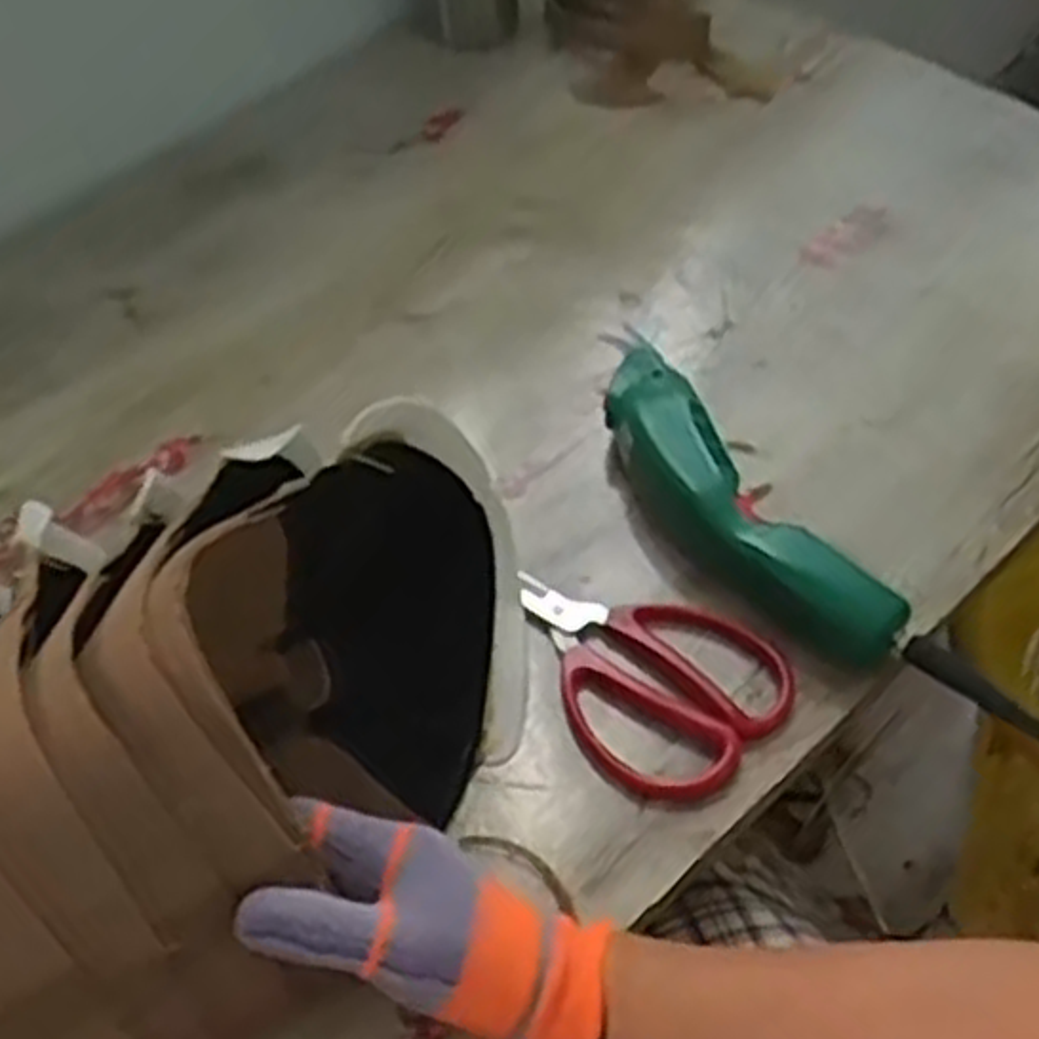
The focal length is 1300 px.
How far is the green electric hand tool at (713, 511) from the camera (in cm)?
64.7
